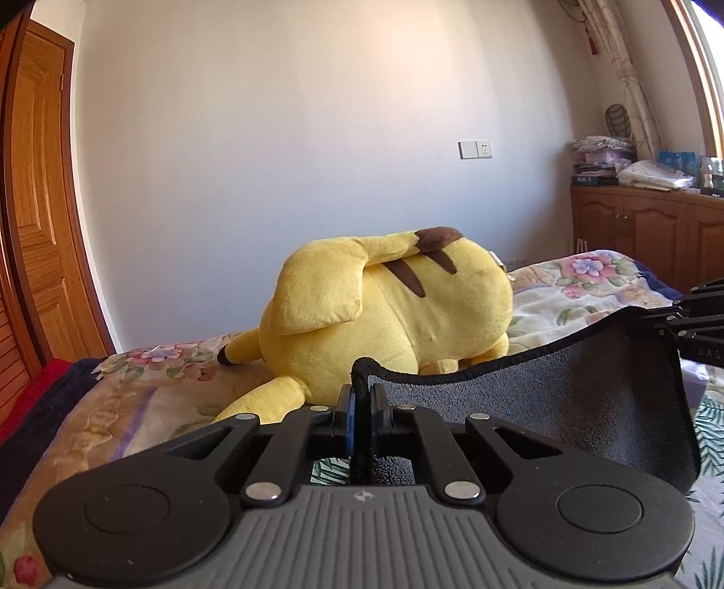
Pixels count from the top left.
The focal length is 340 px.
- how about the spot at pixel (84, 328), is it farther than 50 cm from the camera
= yep
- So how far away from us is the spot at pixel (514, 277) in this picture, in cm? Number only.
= 79
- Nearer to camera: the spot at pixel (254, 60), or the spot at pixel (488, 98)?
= spot at pixel (254, 60)
